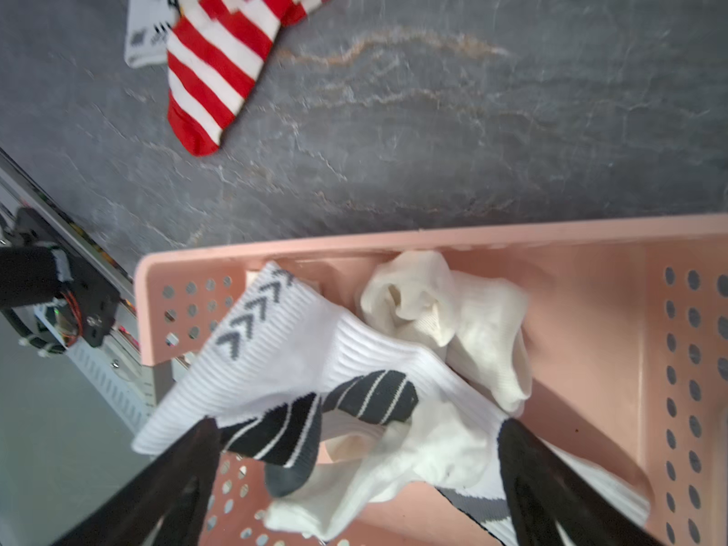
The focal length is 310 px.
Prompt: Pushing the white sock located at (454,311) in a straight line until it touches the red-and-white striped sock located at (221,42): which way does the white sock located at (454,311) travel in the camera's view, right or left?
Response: left

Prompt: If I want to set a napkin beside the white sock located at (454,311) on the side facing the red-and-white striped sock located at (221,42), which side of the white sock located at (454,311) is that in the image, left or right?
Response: left

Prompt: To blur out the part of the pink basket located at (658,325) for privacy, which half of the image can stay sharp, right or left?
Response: left

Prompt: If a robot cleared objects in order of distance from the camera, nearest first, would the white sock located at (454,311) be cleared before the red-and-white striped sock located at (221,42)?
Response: yes

